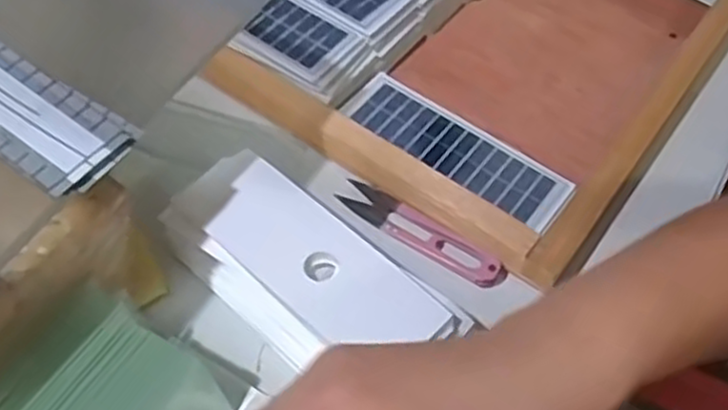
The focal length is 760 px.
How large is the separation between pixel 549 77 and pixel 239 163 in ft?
0.75

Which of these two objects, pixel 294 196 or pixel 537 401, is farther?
pixel 294 196

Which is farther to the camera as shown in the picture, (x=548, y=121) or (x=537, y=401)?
(x=548, y=121)

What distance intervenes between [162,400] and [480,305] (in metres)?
0.17

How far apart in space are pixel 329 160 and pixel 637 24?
259 millimetres

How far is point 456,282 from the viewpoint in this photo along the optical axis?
1.394 ft

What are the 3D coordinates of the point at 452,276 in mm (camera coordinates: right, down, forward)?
(50, 40, 425)

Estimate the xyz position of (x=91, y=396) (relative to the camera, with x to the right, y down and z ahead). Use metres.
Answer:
(-0.126, 0.088, 0.350)

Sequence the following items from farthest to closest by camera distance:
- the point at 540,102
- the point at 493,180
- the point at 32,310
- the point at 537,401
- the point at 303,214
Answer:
the point at 540,102, the point at 493,180, the point at 303,214, the point at 32,310, the point at 537,401

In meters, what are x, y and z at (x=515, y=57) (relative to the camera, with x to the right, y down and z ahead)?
(0.106, -0.103, 0.528)

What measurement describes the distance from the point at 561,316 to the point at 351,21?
0.28m

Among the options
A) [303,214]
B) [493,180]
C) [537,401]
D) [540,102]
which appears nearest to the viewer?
[537,401]

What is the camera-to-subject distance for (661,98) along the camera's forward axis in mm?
506

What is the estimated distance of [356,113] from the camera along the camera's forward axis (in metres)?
0.47

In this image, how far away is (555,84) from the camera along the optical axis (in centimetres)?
50.8

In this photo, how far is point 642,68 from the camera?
521mm

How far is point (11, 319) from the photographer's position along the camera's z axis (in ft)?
1.03

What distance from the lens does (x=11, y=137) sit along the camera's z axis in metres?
0.31

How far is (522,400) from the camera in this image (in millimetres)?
240

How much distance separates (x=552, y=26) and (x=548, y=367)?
35.9 centimetres

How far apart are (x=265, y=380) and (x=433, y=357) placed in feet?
0.50

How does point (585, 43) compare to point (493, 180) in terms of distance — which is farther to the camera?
point (585, 43)

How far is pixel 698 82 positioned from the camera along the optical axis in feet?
1.72
